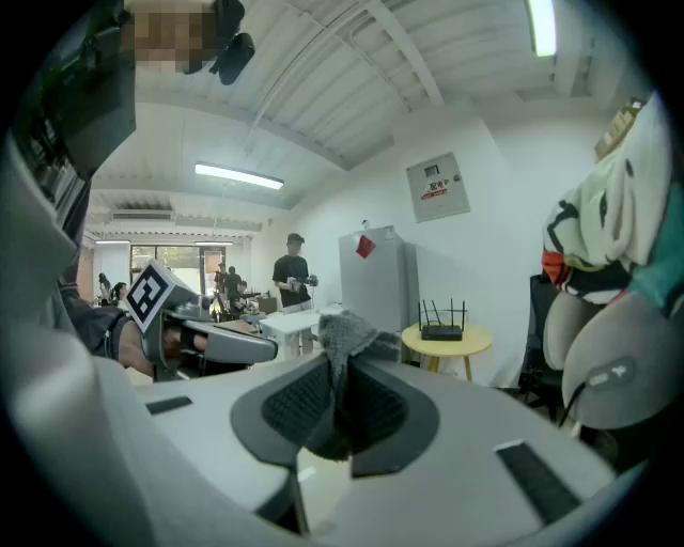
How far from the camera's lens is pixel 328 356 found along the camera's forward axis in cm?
9.7

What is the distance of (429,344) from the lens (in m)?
0.836

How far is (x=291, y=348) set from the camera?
1426 mm

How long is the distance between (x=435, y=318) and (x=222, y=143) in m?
3.245

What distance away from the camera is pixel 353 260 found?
1.429 metres

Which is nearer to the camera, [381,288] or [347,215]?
[381,288]

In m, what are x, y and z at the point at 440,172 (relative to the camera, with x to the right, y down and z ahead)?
(0.926, -0.916, 1.211)

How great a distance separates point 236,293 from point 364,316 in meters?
2.758

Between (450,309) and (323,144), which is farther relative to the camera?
(323,144)

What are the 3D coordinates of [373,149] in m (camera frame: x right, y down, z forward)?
(0.480, -1.791, 1.998)

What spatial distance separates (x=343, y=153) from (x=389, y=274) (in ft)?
6.794

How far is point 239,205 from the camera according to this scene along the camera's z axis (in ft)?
10.639

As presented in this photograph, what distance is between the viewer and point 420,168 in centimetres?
134.0

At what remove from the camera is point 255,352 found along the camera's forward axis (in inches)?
6.25

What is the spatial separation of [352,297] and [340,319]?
135.0cm

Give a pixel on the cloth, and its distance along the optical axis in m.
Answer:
(344, 333), 0.101 m

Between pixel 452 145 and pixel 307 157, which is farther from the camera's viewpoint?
pixel 307 157

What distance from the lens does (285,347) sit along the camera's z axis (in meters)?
1.386
